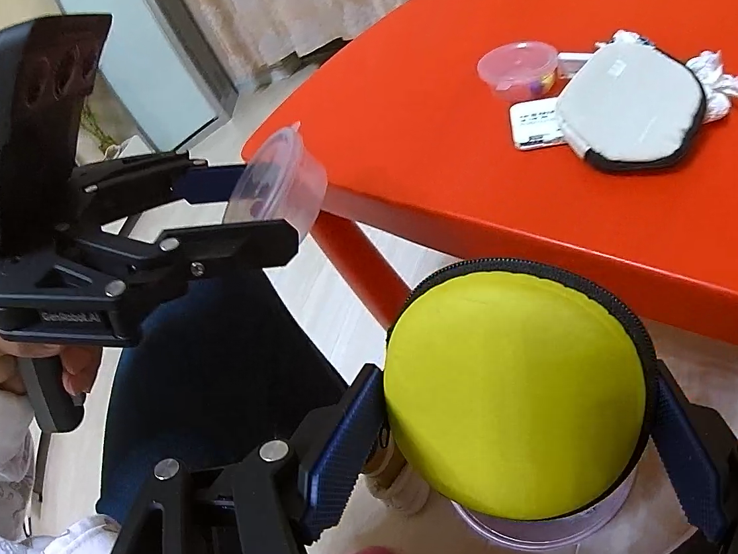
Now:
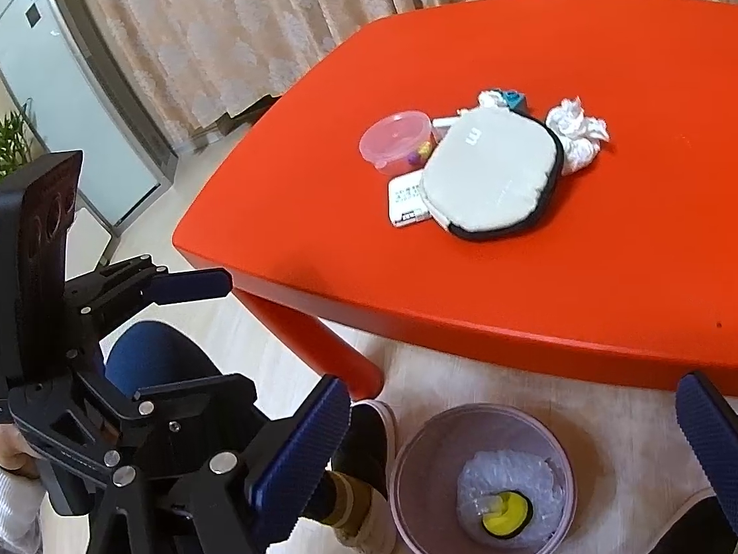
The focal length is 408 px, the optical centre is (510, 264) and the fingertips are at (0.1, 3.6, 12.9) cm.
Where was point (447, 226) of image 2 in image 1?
[583, 153]
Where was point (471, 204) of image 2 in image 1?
[613, 134]
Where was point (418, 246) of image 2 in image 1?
[548, 171]
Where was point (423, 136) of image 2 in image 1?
[548, 67]
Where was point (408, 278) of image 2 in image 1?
[538, 202]
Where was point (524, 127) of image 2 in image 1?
[670, 67]
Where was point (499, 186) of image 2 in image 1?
[643, 121]
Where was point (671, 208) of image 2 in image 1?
out of view
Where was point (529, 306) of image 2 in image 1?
[673, 244]
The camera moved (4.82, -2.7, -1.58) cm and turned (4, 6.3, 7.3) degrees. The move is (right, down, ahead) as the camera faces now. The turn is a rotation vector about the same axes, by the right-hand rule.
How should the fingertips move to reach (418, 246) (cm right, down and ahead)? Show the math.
Same point in image 1: (548, 171)
Lens distortion: small
Corrected for the turn = (548, 171) rotated by (-4, -6.3, -7.3) degrees = (493, 200)
Shift in x = 493 − 418 = 75 px
Pixels from centre = 493 − 510 = -17 px
Depth = (focal length × move right − pixels from centre × move ahead) / shift = (408 × 4.82 − (-17) × (-1.58)) / 75 = (1966.56 − 26.86) / 75 = 1939.7 / 75 = 25.9 cm
Right of the camera = (x − centre x) × depth / focal length = (418 − 510) × 25.9 / 408 = -5.8 cm
Down from the camera = (y − centre y) × depth / focal length = (246 − 264) × 25.9 / 408 = -1.1 cm
From the fingertips = (right, down, depth) − fingertips = (-5.8, -1.1, 25.9) − (0.1, 3.6, 12.9) = (-5.9, -4.7, 13.0) cm
Would the fingertips close on that exact spot? no
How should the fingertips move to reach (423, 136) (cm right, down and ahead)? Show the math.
Same point in image 1: (548, 67)
Lens distortion: too large to triangulate
Depth by eye ≈ 29.6 cm
Right of the camera ≈ -6.6 cm
Down from the camera ≈ -9.8 cm
From the fingertips = (right, down, depth) − fingertips = (-6.6, -9.8, 29.6) − (0.1, 3.6, 12.9) = (-6.7, -13.4, 16.7) cm
Would the fingertips close on that exact spot? no
